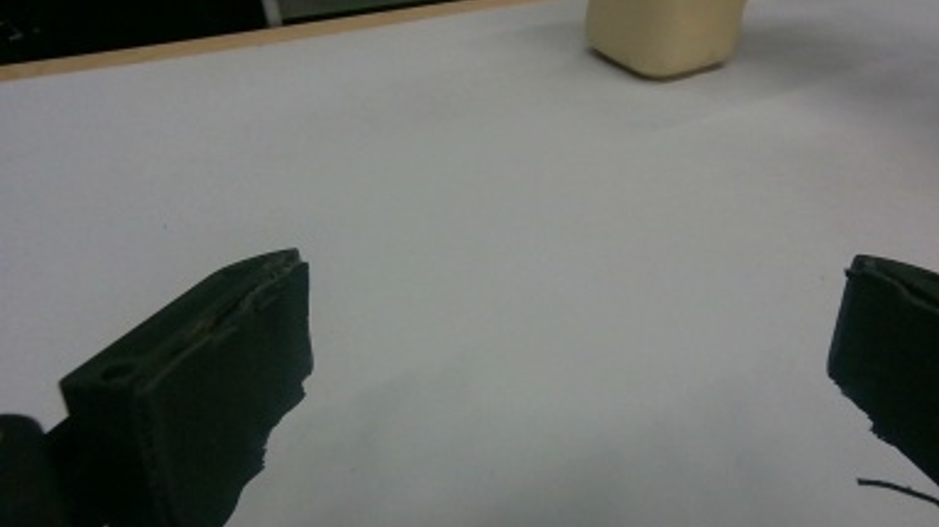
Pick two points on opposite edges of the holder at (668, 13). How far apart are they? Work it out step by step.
Actual span ≈ 9.8 cm
Edges: (587, 19), (741, 19)
Apparent span = 741 − 587 = 154 px
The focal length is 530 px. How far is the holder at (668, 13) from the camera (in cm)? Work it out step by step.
Depth = focal length × actual span / apparent span = 530 × 9.8 / 154 = 33.7 cm
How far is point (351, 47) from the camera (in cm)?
37.6
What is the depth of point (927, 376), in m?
0.072
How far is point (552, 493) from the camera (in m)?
0.141
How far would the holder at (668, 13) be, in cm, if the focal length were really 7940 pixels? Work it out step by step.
Depth = focal length × actual span / apparent span = 7940 × 9.8 / 154 = 505.3 cm
